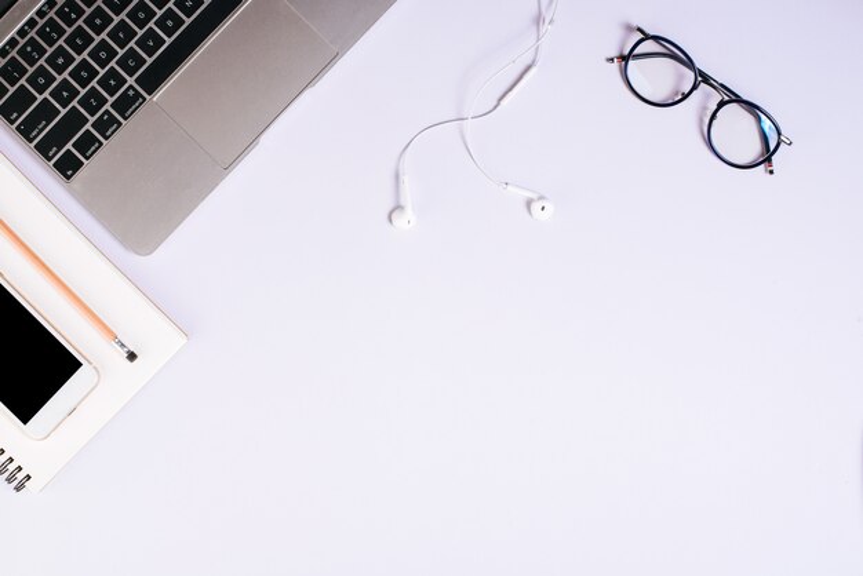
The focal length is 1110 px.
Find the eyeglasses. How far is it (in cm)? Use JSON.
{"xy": [681, 80], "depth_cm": 80.8}
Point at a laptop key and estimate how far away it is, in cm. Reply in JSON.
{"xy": [61, 134], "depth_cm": 75.8}
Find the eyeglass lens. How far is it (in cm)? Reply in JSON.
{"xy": [743, 134], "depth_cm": 80.7}
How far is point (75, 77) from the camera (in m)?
0.756
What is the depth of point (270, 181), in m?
0.798
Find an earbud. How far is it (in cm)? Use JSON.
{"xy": [535, 204], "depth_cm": 79.4}
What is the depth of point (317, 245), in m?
0.801
